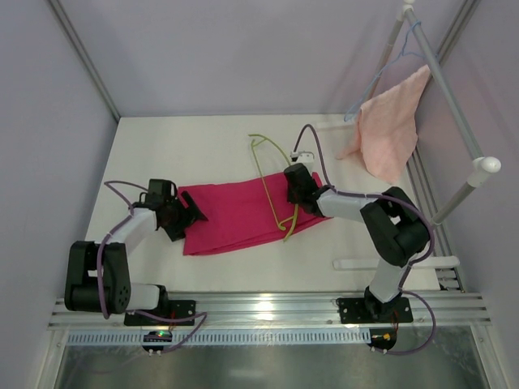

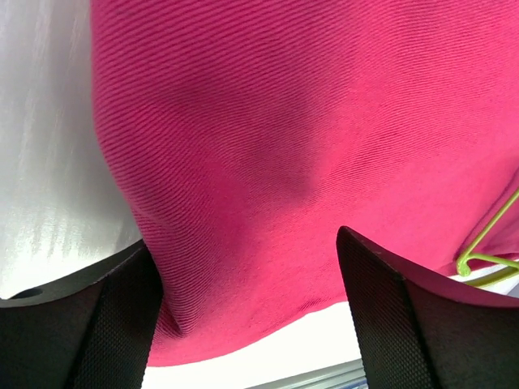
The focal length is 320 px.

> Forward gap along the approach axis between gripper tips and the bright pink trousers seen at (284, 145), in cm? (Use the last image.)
1.3 centimeters
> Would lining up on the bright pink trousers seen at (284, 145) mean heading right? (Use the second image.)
Yes
